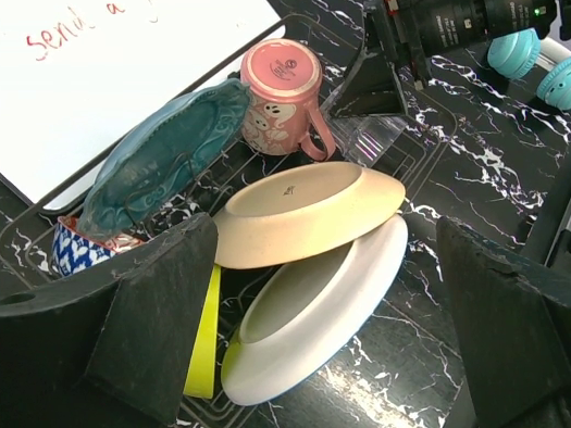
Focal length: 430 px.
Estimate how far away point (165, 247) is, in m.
0.111
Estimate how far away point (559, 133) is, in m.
0.663
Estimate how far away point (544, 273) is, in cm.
9.6
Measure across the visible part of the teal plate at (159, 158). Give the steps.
True size: about 17.9 cm
Edge pixels: (81, 232), (240, 81)
Size in pixels = sqrt((240 - 81)^2 + (232 - 81)^2) = 219 px
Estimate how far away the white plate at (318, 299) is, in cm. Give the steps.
True size: about 18.8 cm
Edge pixels: (226, 392), (402, 217)
Size in pixels = sqrt((402 - 226)^2 + (392 - 217)^2) = 248 px
Depth = focal length * true size / size in pixels = 430 * 18.8 / 248 = 32.6 cm
